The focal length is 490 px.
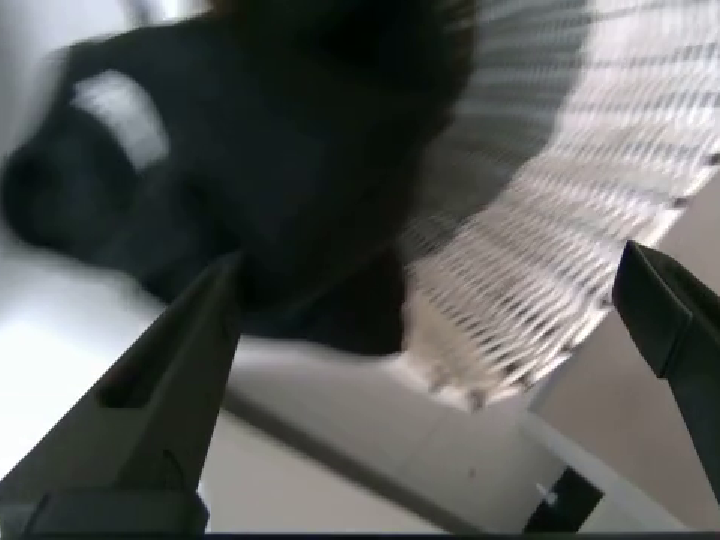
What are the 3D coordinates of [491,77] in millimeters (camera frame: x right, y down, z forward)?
(127, -187, 462)

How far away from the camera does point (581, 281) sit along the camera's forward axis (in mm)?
283

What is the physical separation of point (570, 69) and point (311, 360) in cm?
50.6

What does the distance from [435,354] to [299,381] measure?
0.472 m

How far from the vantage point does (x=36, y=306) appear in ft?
1.875

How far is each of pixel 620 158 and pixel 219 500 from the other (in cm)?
54.9

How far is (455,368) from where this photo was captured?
10.82 inches

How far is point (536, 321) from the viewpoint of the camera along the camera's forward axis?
291 mm

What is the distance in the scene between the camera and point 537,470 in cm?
95.5

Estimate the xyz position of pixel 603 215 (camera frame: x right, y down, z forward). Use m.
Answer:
(0.153, -0.034, 0.294)

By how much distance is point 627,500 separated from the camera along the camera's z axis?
706mm

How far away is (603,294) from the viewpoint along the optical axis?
10.59 inches

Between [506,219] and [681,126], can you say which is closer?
[681,126]

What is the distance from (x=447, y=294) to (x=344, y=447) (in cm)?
52.1

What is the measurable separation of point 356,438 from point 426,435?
13.9 centimetres

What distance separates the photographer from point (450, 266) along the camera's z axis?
14.45 inches

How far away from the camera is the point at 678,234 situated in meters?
0.850

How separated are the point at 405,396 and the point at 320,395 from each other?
0.152 m

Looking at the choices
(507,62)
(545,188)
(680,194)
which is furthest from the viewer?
(507,62)

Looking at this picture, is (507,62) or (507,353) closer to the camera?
(507,353)

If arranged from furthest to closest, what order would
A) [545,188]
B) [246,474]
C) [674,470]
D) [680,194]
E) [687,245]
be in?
[687,245] > [674,470] > [246,474] > [545,188] > [680,194]

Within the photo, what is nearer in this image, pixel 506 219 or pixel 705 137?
pixel 705 137

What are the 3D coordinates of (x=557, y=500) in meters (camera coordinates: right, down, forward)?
(0.402, 0.470, 0.957)
